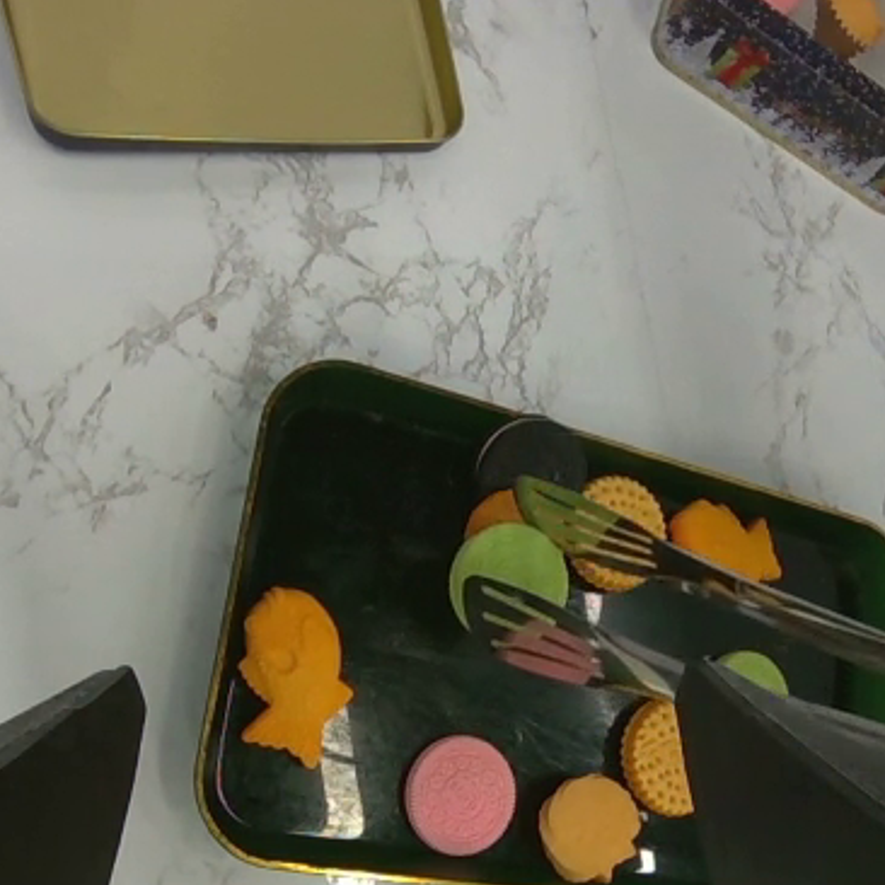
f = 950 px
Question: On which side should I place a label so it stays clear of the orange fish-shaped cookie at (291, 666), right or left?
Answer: right

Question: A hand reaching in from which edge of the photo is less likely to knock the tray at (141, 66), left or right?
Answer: right

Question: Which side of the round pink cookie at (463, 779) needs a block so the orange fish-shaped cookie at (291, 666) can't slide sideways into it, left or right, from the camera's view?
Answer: left

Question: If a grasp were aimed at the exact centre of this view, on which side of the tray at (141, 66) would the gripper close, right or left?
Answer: right

